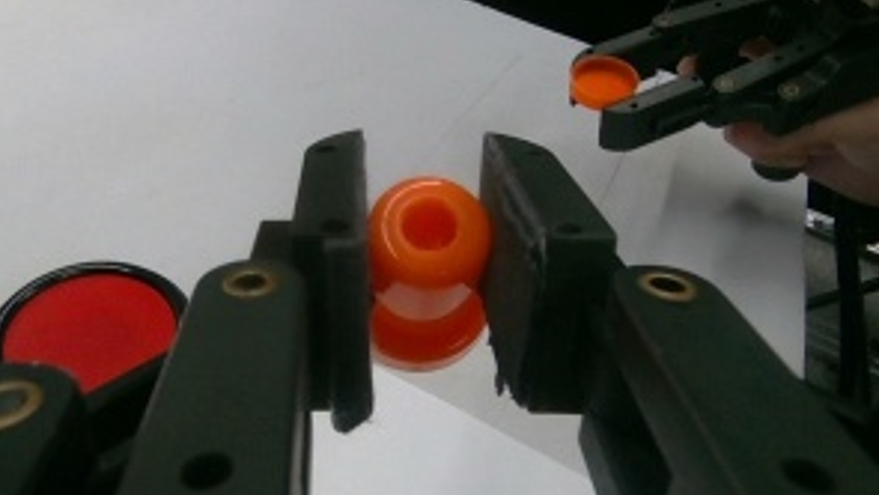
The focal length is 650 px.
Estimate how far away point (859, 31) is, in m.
0.243
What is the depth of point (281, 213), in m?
0.297
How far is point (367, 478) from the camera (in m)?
0.213
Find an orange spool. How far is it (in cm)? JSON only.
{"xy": [427, 219], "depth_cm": 9.9}
